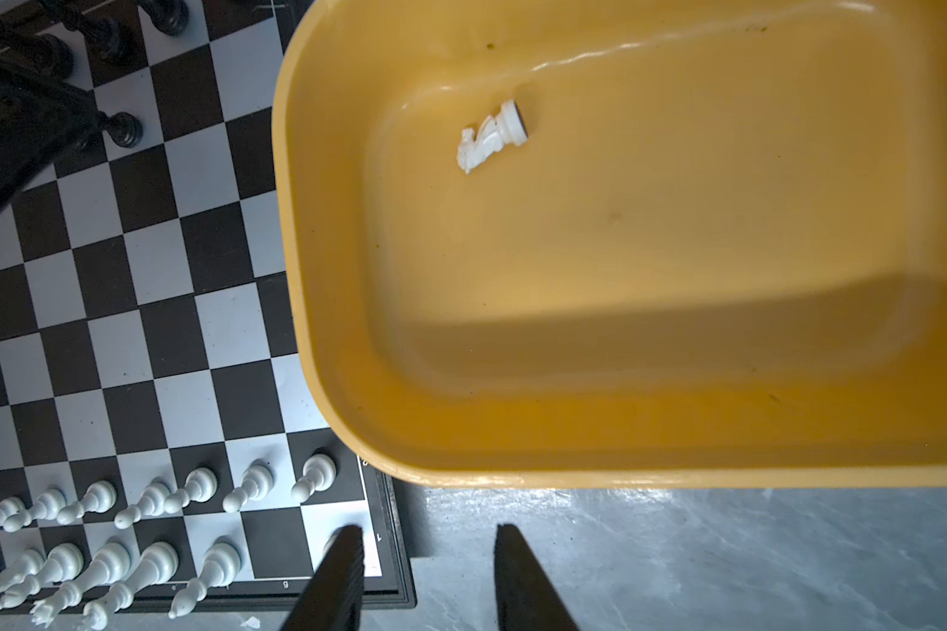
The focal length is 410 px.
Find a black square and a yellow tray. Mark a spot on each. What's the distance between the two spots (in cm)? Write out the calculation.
Black square: pixel (244, 383), depth: about 20.5 cm
Yellow tray: pixel (714, 289), depth: about 17.1 cm
Difference across the image: about 21.6 cm
Depth difference = 20.5 - 17.1 = 3.4 cm
Distance = sqrt(difference across the image^2 + depth difference^2) = sqrt(21.6^2 + 3.4^2) = 21.9 cm
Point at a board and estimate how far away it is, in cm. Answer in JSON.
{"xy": [107, 358], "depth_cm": 22.3}
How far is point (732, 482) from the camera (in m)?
0.12
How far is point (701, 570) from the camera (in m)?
0.18
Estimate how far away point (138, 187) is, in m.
0.21
